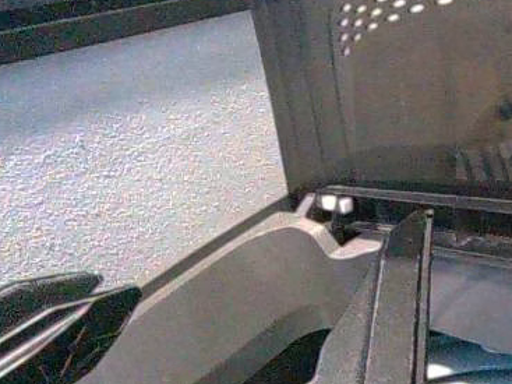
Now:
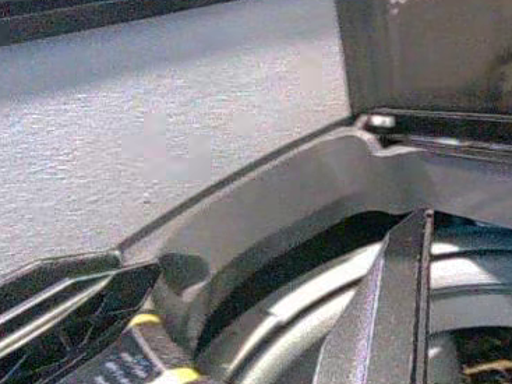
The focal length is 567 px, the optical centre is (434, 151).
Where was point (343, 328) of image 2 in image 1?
on the gripper
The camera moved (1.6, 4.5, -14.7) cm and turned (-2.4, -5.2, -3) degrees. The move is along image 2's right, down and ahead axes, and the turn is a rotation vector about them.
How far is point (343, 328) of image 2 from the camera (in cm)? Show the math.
Match in image 1: it moves with the camera, so can't triangulate
Depth by eye ≈ 7.6 cm
